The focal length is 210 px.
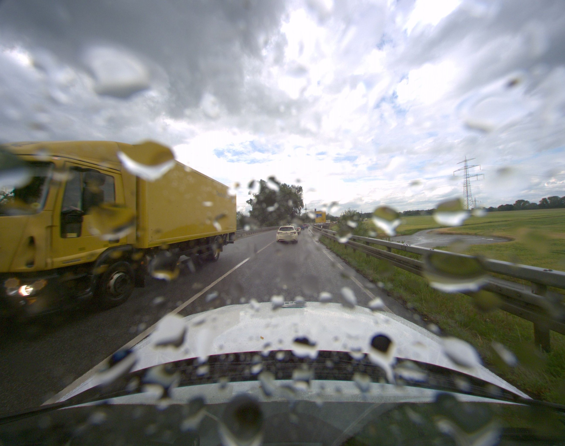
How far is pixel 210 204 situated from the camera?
26.5ft

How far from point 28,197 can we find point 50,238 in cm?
130

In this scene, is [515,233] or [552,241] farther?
[515,233]

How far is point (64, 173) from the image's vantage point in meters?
4.07

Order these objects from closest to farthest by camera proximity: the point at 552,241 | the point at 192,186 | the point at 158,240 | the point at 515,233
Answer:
the point at 158,240
the point at 192,186
the point at 552,241
the point at 515,233

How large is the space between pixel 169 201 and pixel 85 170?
1.67 m

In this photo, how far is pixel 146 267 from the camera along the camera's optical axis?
192 inches

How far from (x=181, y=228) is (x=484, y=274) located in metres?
26.1

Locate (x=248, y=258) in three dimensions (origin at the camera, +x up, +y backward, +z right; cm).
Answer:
(-166, -966, -175)

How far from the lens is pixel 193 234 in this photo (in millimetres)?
6719

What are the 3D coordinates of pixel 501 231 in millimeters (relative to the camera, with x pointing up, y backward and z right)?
(-2350, -53225, 54049)

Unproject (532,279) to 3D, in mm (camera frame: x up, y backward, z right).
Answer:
(-4488, -16613, 19351)

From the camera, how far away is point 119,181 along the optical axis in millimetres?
4270

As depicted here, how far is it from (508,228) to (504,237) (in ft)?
64.1

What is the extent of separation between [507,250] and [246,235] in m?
34.8

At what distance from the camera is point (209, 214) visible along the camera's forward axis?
796 centimetres

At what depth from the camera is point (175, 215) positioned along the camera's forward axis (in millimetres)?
5686

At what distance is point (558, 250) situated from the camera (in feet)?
86.5

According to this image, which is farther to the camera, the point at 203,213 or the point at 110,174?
the point at 203,213

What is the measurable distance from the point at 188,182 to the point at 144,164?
1478 millimetres

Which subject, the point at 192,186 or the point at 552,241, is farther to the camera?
the point at 552,241

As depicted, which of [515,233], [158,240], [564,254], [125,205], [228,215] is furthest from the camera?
[515,233]

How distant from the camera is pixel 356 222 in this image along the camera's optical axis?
64.4ft
